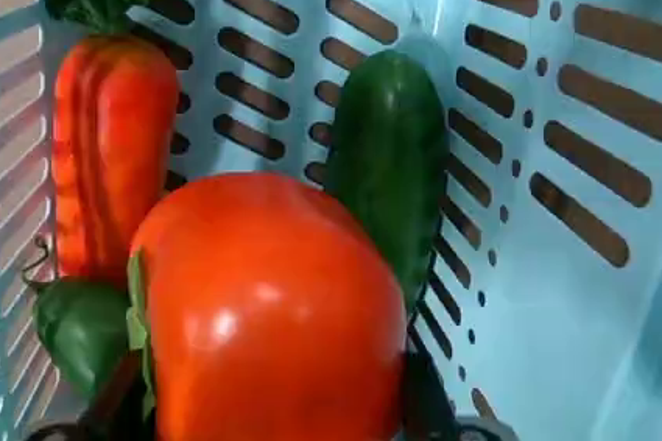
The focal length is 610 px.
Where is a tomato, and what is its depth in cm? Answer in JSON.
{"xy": [276, 320], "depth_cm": 12.5}
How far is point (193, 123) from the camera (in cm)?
24.9
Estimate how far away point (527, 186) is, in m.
0.188
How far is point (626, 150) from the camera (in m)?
0.147
